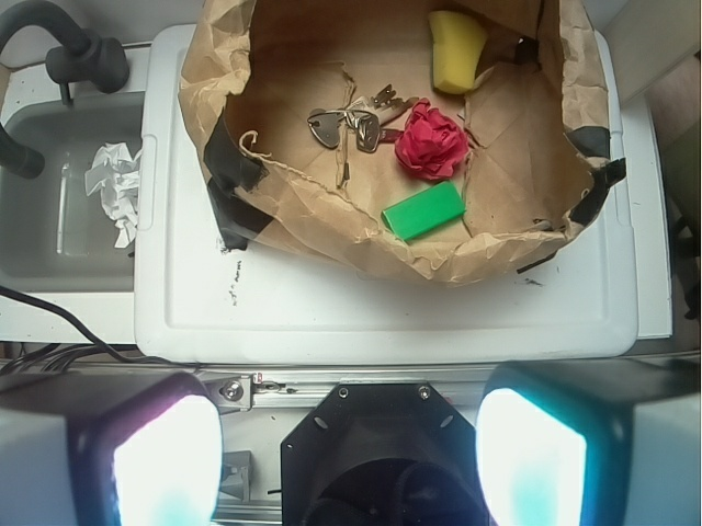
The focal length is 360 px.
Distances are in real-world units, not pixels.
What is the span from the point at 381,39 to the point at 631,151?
238 millimetres

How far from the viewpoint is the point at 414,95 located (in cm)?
29.9

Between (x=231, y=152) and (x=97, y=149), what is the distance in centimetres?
22.0

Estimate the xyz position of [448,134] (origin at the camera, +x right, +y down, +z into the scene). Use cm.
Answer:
(8.3, -9.7, 25.9)

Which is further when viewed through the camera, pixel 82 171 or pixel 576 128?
pixel 82 171

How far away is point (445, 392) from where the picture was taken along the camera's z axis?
280mm

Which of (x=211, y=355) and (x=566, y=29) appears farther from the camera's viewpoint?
(x=211, y=355)

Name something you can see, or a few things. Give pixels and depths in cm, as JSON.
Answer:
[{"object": "red flower", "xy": [430, 141], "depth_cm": 24.9}, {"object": "silver keys", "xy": [352, 125], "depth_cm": 29.3}, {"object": "grey sink", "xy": [66, 197], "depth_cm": 31.1}, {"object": "white tabletop", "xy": [384, 312], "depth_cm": 28.6}]

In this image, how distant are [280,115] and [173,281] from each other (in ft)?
0.529

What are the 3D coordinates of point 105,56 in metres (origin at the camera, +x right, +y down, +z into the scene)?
(-0.193, -0.180, 0.287)

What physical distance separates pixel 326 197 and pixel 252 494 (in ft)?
0.797

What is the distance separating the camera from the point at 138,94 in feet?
1.028

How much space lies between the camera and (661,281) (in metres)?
0.285

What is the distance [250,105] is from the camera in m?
0.295

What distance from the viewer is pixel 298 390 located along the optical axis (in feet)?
0.929

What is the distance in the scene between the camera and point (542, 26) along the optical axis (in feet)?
0.740

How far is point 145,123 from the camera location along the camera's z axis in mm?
299

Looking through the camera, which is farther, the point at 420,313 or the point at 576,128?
the point at 420,313
